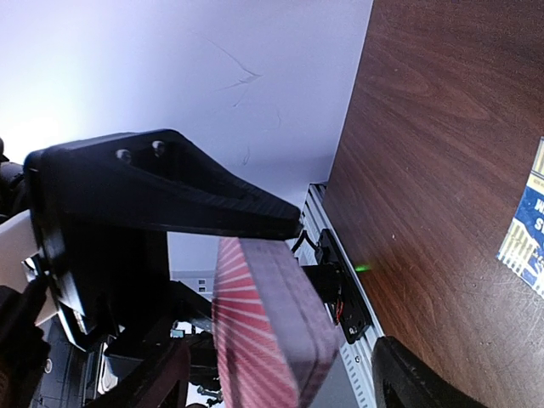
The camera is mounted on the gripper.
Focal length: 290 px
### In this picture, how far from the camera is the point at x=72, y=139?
approximately 446 mm

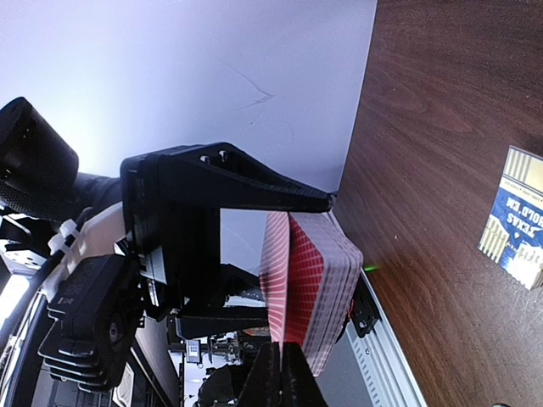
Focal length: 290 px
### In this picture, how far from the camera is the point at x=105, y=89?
approximately 437 mm

